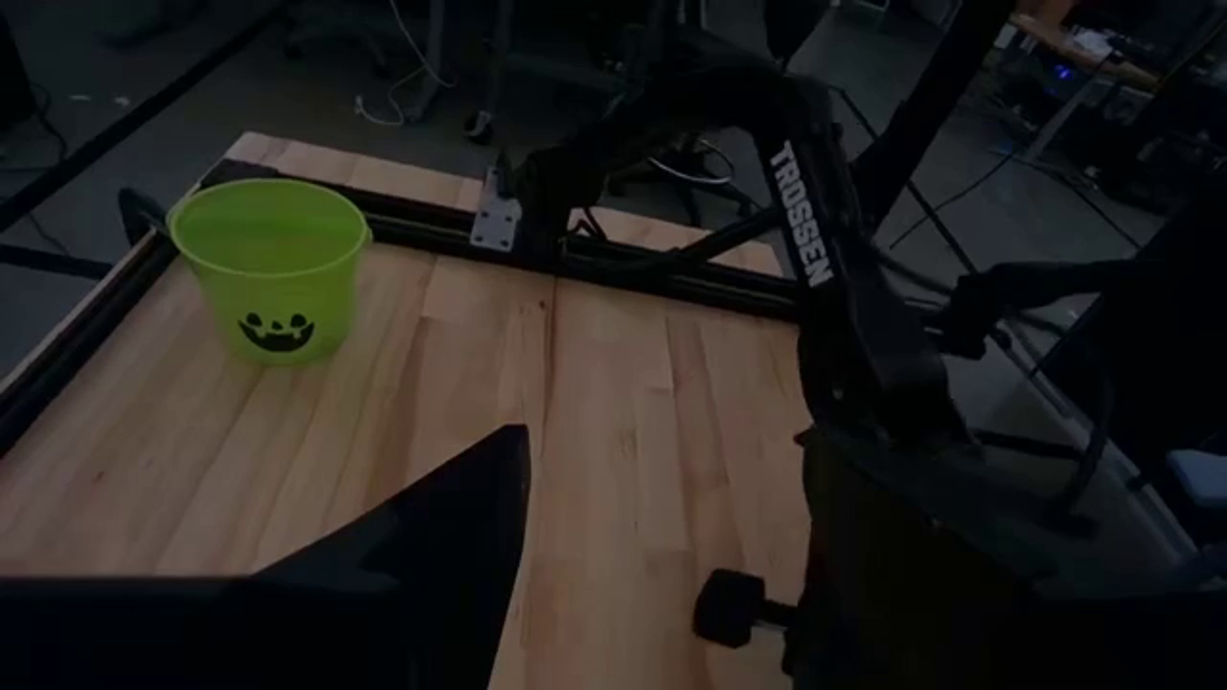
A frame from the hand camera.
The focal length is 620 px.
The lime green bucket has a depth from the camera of 579 mm.
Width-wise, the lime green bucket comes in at 143 mm.
